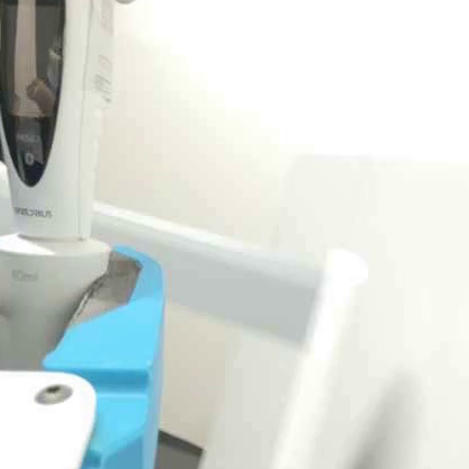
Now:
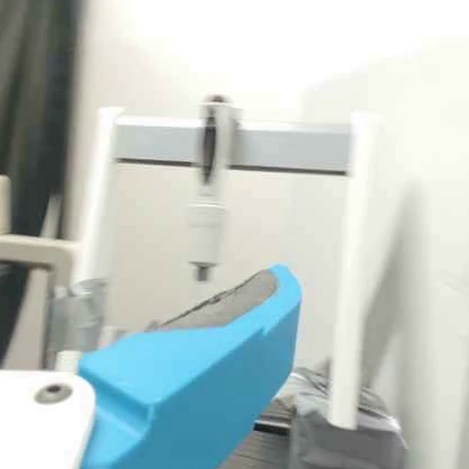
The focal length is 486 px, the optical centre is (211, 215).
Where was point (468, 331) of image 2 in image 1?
out of view
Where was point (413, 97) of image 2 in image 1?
[434, 236]
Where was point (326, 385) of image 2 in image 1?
out of view
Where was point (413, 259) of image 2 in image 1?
out of view
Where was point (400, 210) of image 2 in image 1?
[380, 401]
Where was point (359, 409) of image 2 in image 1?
out of view
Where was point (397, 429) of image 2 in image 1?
out of view
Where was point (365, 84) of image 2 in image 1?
[372, 181]
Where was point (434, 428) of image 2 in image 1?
out of view
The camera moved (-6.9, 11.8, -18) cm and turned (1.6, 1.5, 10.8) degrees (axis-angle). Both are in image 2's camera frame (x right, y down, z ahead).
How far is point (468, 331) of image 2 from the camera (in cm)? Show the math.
Same point in image 1: out of view, so can't triangulate
Estimated depth ≈ 42.3 cm
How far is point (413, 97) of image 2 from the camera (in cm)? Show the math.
Same point in image 1: (434, 236)
Lens distortion: small
Without the rotation = (434, 236) rotated by (-1.6, -1.5, -10.8) degrees = (420, 209)
Parallax in y = 209 − 97 = 112 px
Pixels from centre = 209 − 215 = -6 px
Depth = (focal length × move down − pixels from centre × move ahead) ÷ parallax = (486 × 11.8 − (-6) × (-18)) ÷ 112 = (5734.8 − 108) ÷ 112 = 5626.8 ÷ 112 = 50.2 cm
